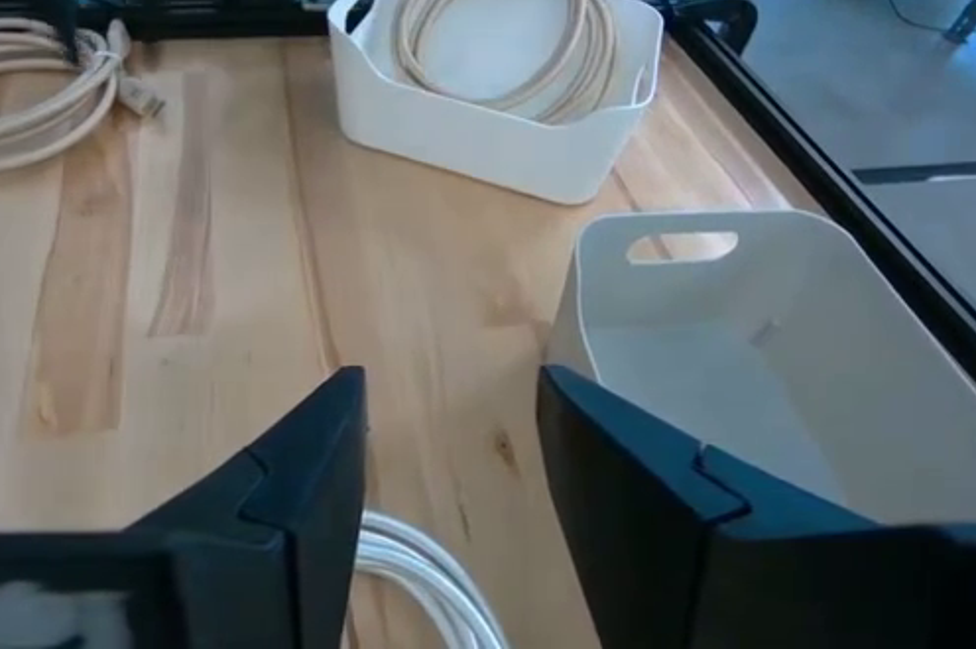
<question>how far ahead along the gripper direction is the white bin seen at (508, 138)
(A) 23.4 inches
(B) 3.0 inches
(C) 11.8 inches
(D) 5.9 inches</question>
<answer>(C) 11.8 inches</answer>
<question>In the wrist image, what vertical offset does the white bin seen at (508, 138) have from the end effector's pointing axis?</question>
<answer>Up by 0.3 inches</answer>
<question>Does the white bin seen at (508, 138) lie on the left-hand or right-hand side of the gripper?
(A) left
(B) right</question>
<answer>(B) right</answer>
